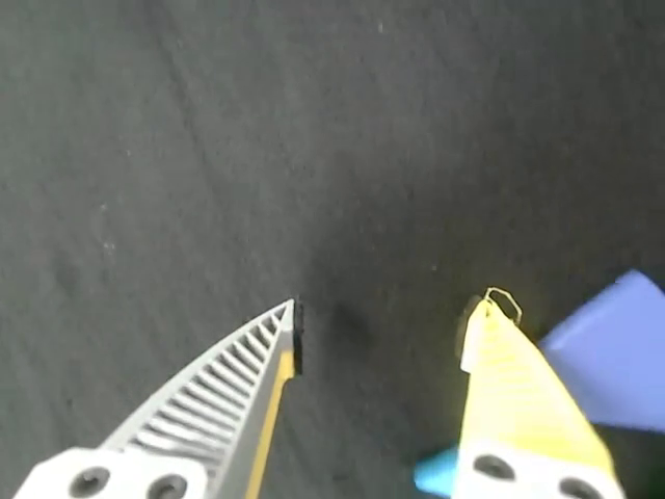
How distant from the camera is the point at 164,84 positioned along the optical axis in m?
0.128

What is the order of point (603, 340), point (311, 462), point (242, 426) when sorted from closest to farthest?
point (242, 426) < point (603, 340) < point (311, 462)

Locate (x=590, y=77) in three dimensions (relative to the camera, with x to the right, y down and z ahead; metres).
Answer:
(0.059, -0.037, 0.104)

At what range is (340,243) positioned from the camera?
0.123 metres

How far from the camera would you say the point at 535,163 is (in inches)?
4.38

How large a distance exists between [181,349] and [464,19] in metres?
0.113

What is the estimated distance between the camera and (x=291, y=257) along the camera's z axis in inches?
4.95

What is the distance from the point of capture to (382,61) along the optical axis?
11.4cm

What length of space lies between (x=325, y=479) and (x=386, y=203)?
0.078 meters

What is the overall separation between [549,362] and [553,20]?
0.077 meters

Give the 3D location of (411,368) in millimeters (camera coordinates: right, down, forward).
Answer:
(24, 33, 124)

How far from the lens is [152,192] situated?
13.3 centimetres

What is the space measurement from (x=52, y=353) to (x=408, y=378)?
4.30 inches

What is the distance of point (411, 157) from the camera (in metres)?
0.116

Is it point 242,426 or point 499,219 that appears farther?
point 499,219

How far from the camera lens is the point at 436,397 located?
4.84 inches

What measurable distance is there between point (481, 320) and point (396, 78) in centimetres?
6.1

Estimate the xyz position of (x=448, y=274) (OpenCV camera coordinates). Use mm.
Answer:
(32, 8, 119)

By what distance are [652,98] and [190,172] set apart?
4.36 inches

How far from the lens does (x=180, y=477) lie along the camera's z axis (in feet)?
0.234

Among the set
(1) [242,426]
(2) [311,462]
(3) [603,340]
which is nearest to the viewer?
(1) [242,426]

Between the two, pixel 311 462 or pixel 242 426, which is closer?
pixel 242 426

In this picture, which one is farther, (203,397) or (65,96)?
(65,96)
